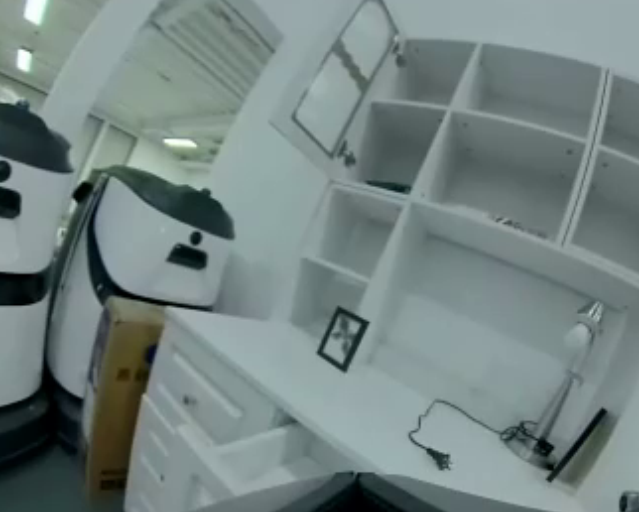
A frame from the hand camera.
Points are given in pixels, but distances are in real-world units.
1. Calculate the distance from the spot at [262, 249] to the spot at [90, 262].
Straight line: 708 millimeters.
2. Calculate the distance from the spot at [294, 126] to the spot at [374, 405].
Straight line: 716 millimeters.
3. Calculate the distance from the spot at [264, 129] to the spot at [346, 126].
Straight line: 868 millimeters.
